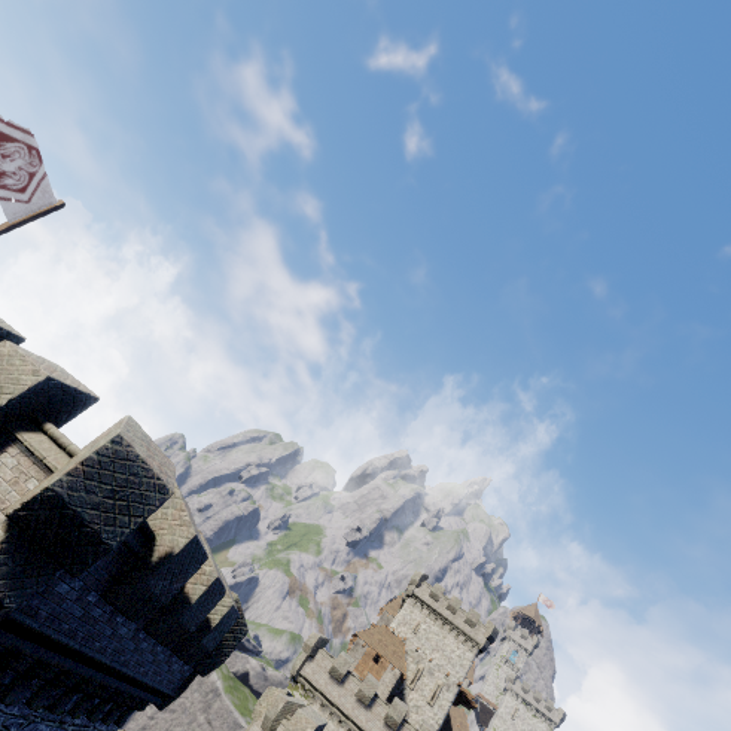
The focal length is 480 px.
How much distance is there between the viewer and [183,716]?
227 ft

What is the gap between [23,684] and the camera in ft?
27.0

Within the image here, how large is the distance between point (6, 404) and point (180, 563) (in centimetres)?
421

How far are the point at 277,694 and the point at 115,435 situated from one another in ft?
92.2

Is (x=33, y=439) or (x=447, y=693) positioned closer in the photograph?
(x=33, y=439)

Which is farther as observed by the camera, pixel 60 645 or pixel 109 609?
pixel 109 609

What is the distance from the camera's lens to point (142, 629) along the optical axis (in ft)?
33.5

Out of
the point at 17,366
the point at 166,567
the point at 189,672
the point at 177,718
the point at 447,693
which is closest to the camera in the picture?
the point at 17,366

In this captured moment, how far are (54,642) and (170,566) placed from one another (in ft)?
6.82

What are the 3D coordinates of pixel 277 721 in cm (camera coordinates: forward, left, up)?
(2517, 487, -1961)

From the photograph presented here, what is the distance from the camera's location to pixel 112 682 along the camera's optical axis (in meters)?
10.4

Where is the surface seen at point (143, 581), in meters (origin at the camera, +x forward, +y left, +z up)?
(8.44, 4.07, -3.97)

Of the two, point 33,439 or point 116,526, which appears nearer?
point 116,526

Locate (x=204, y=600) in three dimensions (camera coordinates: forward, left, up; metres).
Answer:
(11.00, 3.84, -5.63)

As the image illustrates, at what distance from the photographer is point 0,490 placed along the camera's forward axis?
7.12 m

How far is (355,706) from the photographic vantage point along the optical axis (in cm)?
4060

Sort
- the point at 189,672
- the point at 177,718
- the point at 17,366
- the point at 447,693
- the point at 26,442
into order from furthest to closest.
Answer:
1. the point at 177,718
2. the point at 447,693
3. the point at 189,672
4. the point at 17,366
5. the point at 26,442

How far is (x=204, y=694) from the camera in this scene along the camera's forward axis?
234 ft

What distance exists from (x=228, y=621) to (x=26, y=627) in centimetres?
714

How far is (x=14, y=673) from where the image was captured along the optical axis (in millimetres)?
8064

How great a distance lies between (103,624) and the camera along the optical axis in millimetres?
8806

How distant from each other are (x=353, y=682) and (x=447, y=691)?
16.9 m

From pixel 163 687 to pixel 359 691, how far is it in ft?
115
